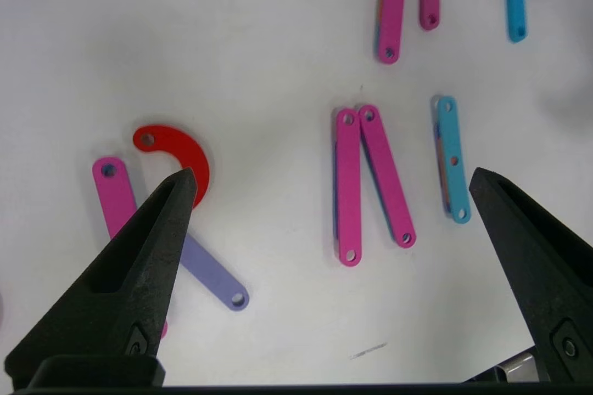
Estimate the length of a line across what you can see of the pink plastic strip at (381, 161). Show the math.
True size ≈ 12.9 cm
Endpoints: (365, 106), (407, 247)
Apparent size = √((407 − 365)² + (247 − 106)²) = 147 px
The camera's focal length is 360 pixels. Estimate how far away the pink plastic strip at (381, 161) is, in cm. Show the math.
Distance from the camera = focal length × true size ÷ apparent size = 360 × 12.9 ÷ 147 = 31.6 cm
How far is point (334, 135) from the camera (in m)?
0.297
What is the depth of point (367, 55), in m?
0.305
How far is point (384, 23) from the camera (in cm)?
29.9
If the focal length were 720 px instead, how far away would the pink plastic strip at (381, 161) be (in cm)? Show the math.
Distance from the camera = focal length × true size ÷ apparent size = 720 × 12.9 ÷ 147 = 63.2 cm
